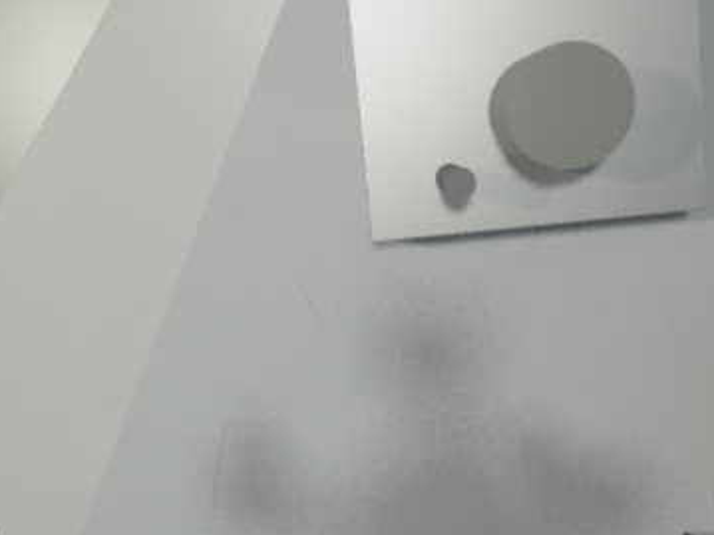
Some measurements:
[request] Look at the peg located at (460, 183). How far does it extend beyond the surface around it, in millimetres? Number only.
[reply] 38
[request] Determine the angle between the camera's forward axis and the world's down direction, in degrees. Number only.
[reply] 9
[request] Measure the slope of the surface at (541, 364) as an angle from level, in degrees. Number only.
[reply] 0
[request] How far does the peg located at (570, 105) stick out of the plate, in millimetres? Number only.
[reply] 40
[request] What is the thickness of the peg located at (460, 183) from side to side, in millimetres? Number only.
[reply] 11
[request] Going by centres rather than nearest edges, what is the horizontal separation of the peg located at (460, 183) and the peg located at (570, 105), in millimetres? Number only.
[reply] 43
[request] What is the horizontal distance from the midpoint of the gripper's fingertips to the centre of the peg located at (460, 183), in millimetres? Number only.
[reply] 55
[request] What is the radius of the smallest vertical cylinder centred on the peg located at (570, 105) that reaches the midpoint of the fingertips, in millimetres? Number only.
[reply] 98
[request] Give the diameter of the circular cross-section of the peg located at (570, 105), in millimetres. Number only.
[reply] 42
